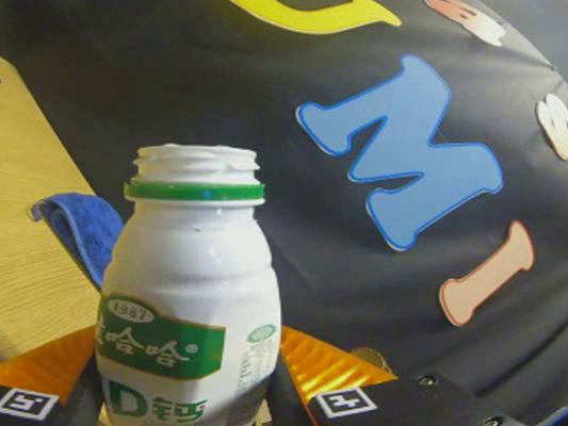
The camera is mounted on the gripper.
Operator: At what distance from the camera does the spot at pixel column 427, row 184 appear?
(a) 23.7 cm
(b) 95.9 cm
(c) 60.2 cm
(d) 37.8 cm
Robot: (c)
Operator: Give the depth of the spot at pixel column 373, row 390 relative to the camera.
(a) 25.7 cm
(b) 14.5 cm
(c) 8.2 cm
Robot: (c)
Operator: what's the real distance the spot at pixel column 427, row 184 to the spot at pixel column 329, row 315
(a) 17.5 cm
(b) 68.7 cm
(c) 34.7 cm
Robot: (c)
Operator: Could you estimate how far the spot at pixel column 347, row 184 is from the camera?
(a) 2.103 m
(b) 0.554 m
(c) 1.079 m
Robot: (b)
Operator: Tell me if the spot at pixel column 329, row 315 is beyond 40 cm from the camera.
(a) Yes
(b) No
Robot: (a)
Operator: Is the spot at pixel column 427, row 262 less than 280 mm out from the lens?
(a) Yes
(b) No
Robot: (b)
